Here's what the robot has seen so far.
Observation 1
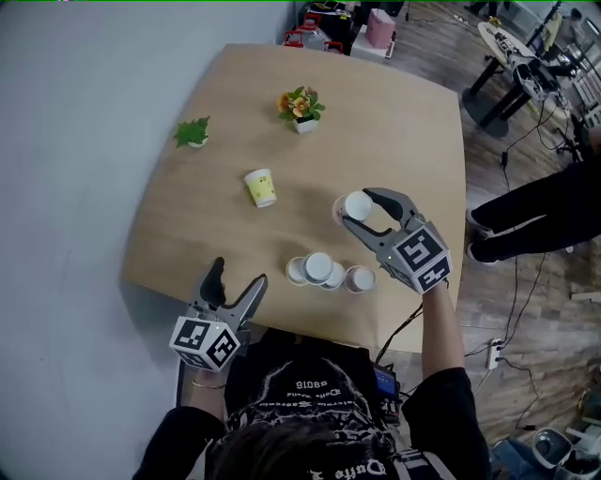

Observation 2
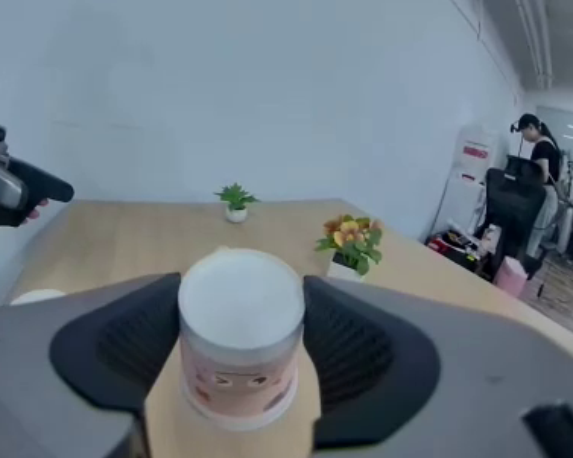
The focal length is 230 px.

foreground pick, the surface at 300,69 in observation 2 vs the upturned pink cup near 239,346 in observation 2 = upturned pink cup near 239,346 in observation 2
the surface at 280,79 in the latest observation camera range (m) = 0.691
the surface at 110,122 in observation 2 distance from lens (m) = 0.479
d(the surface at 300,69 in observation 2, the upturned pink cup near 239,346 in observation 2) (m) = 0.884
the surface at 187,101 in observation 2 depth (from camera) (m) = 0.569
